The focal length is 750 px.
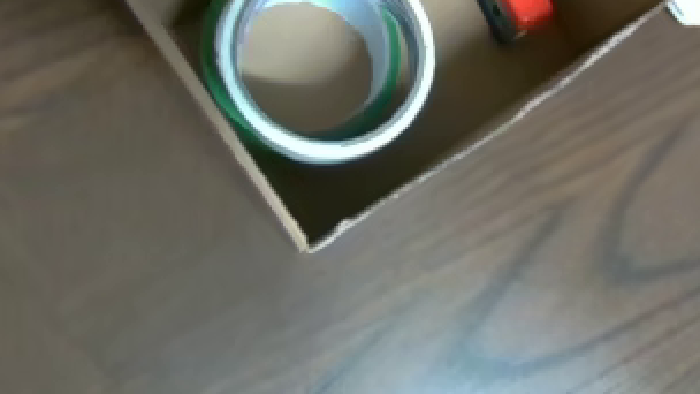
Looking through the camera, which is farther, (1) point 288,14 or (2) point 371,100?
(1) point 288,14

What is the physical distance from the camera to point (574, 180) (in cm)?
39.6

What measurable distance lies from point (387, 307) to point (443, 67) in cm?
12.8

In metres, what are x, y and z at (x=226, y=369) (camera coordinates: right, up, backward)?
(-0.060, -0.085, -0.373)

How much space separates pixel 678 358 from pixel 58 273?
1.054ft

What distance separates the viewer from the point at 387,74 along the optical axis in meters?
0.339

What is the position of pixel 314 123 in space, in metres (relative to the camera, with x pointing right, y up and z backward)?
(-0.018, 0.038, -0.385)

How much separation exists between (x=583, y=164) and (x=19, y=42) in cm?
29.6

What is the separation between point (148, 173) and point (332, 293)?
10.9 centimetres

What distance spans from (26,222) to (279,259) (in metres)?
0.124

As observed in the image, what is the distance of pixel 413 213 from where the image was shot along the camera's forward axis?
1.270ft

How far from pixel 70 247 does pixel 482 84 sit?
0.735ft

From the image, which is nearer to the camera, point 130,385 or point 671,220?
point 130,385

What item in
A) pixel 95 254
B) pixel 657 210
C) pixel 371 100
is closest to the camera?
pixel 371 100

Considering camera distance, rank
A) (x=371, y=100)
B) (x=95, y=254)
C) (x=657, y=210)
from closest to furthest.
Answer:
(x=371, y=100) → (x=95, y=254) → (x=657, y=210)

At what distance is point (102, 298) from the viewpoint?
371 mm

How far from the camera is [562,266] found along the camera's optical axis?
0.391 m

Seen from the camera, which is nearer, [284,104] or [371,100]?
[371,100]

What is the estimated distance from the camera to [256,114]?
0.306 meters

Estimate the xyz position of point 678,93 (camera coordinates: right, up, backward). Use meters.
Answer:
(0.183, 0.058, -0.405)

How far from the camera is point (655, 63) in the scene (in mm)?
405

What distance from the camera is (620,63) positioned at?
1.323 ft

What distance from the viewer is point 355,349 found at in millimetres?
379
